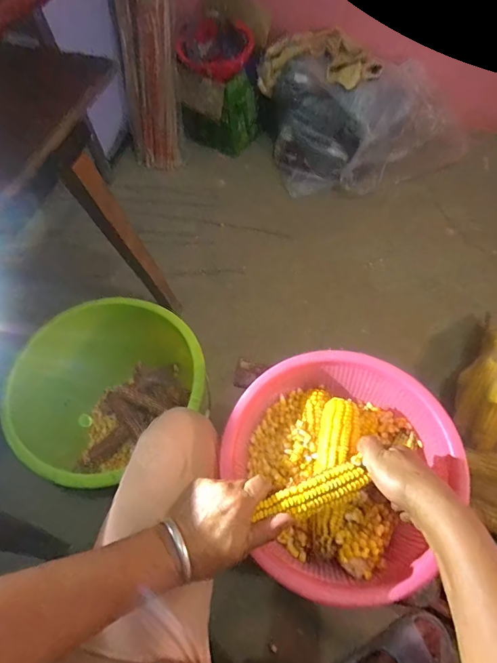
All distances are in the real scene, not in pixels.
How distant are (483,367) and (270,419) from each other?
1.868ft

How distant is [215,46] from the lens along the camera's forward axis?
1.35 meters

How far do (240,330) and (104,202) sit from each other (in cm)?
55.3

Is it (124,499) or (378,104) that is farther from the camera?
(378,104)

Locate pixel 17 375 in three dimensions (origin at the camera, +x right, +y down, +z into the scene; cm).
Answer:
(-42.1, 8.1, 73.1)

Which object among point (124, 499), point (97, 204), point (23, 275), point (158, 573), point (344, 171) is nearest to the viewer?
point (158, 573)

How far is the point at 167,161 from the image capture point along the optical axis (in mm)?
1470

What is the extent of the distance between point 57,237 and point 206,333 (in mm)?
512

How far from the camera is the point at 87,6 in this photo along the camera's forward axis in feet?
3.90

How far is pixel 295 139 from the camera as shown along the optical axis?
1365 millimetres

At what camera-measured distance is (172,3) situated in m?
1.25

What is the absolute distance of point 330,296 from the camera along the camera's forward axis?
1186 mm

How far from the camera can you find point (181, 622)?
43.8cm

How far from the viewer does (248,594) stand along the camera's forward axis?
31.00 inches

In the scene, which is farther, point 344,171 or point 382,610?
point 344,171

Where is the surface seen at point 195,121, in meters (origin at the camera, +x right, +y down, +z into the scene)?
(-0.191, -0.754, 1.434)

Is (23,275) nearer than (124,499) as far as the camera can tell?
No

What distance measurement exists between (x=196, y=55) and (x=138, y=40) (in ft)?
0.61

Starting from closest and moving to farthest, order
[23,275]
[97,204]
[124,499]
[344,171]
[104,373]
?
[124,499] → [97,204] → [104,373] → [23,275] → [344,171]

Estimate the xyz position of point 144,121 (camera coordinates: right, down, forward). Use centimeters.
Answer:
(-36.8, -74.1, 141.5)

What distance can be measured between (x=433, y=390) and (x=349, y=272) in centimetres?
40.6

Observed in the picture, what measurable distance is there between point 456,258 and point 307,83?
28.14 inches

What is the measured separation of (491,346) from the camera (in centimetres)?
90.1
